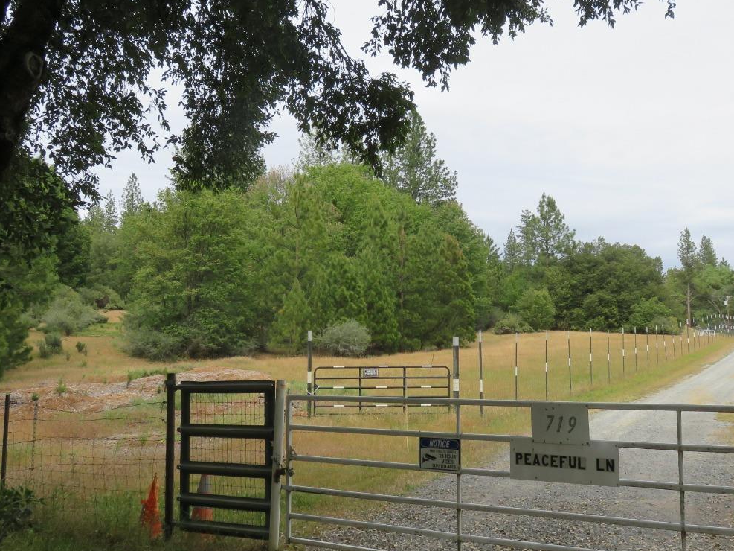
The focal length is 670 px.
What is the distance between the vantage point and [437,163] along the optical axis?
6464cm

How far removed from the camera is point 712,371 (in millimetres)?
33685

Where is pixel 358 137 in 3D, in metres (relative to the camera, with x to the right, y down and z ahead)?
(-0.10, -1.76, 8.53)

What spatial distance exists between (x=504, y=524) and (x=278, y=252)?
38.1 metres

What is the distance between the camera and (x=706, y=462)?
10.8 metres

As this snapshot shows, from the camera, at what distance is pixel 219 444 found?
12365 mm

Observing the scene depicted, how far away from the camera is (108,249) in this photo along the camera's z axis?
236 feet

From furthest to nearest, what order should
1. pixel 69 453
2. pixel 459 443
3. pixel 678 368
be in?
1. pixel 678 368
2. pixel 69 453
3. pixel 459 443

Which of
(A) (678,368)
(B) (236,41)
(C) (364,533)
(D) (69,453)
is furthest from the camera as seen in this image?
(A) (678,368)

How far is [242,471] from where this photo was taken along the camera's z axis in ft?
19.6

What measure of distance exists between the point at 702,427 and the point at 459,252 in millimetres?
32608

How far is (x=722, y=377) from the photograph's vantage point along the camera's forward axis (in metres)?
30.5

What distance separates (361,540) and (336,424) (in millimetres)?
10674

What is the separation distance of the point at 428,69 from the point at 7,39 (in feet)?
16.0

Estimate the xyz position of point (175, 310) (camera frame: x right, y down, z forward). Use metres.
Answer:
(-11.82, 2.12, 41.96)

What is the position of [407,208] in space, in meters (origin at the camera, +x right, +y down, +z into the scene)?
(3.26, -5.36, 53.69)

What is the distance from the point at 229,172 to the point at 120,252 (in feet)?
196

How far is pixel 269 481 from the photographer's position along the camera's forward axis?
19.3 ft

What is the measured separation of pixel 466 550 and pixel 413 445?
5.49m

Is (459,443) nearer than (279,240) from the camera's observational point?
Yes

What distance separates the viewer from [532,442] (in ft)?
16.6

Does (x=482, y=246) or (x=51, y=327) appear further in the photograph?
(x=482, y=246)

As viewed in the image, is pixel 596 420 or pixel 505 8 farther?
pixel 596 420
